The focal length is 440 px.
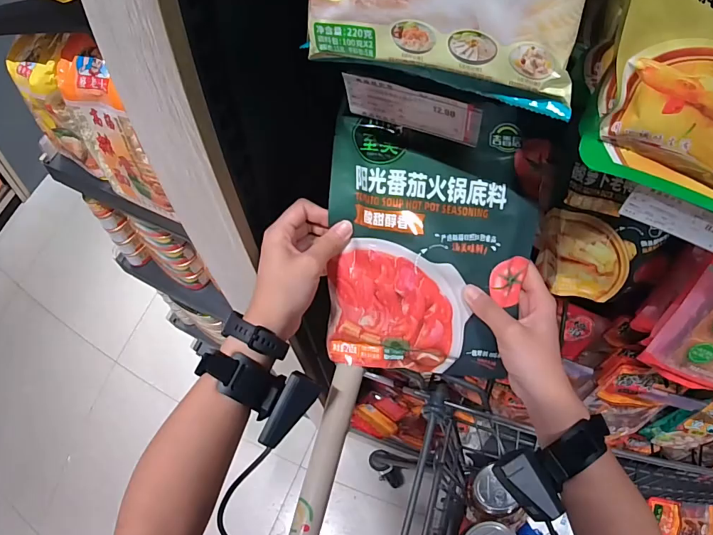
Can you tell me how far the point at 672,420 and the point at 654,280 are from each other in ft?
1.207

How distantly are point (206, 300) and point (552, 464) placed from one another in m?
0.664

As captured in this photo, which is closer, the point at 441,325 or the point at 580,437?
the point at 580,437

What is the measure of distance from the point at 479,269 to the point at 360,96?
17.1 centimetres

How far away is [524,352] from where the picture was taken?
0.324 meters

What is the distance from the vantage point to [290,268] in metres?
0.350

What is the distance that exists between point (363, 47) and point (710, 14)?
0.668ft

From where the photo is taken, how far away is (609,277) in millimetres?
471

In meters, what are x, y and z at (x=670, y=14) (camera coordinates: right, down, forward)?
(0.169, -0.141, 0.164)

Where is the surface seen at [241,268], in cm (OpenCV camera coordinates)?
(-11.0, 0.1, 40.6)

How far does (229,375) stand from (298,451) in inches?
39.05

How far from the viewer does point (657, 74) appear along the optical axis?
0.187 metres

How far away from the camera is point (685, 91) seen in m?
0.181

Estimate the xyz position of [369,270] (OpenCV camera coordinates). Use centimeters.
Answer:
(1.1, 0.3, 37.8)

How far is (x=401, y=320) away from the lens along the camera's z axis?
380mm

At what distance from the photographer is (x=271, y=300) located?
1.120 feet

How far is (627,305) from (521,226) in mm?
342

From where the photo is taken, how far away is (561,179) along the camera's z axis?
17.00 inches

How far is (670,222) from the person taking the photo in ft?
0.843
